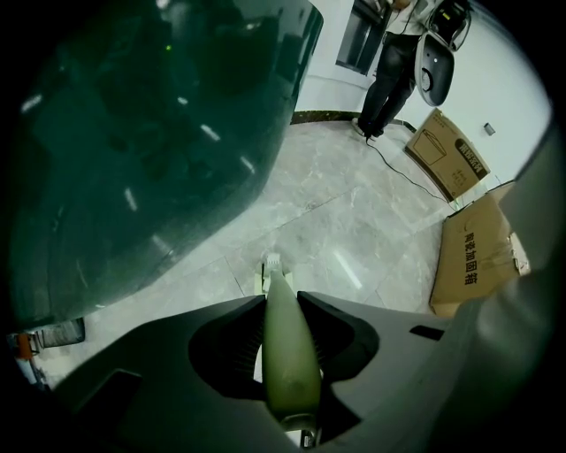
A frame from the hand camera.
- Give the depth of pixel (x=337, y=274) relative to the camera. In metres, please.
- Estimated at 0.439 m.
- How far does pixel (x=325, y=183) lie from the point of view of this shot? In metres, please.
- Maybe 0.592 m.
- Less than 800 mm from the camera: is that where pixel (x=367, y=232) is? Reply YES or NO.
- YES.
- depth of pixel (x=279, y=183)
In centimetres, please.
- It's 55.9 cm away.
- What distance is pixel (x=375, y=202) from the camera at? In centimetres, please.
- I'd estimate 59.6 cm.
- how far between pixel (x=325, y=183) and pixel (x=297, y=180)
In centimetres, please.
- That's roughly 13.1 cm.
